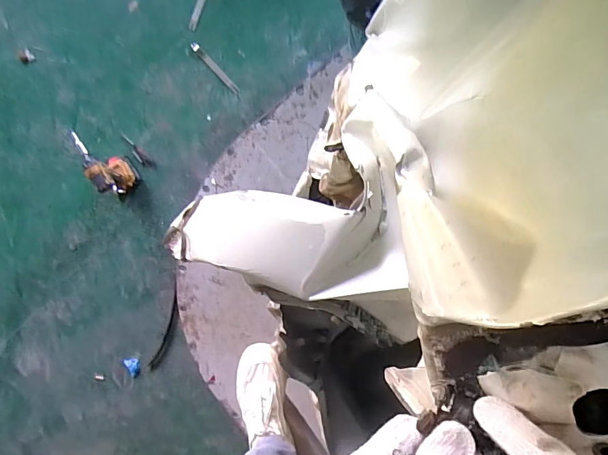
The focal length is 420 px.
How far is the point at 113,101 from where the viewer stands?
4.898 ft

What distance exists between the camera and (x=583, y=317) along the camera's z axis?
0.215m

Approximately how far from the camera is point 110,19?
143.8 centimetres

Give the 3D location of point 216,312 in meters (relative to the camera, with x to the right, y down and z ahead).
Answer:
(-0.308, 0.298, 1.478)

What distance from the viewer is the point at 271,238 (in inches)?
13.27

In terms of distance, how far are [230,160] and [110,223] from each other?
1.872 ft

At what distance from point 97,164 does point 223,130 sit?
1.429 feet

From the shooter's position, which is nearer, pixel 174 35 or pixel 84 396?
pixel 174 35

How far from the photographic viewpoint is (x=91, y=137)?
1.498 meters

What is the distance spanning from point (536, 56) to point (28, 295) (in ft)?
6.094

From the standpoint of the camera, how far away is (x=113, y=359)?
1.661 metres

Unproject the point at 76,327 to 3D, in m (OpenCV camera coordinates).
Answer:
(-0.884, 0.390, 1.630)

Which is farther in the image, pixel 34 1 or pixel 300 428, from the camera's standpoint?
pixel 34 1

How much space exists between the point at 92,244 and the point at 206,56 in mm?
812

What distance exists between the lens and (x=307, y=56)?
1.457 meters

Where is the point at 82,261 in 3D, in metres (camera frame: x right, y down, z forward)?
(-0.833, 0.127, 1.584)

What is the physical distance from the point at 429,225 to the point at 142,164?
4.738 feet

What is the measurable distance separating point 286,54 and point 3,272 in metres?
1.336

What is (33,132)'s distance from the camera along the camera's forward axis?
1499 mm

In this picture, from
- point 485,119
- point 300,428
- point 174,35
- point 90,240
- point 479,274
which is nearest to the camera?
point 479,274

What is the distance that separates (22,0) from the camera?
4.753 ft

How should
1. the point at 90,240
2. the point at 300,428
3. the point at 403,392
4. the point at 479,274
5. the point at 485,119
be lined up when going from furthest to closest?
the point at 90,240 > the point at 300,428 > the point at 403,392 > the point at 485,119 > the point at 479,274

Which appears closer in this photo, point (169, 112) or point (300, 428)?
point (300, 428)
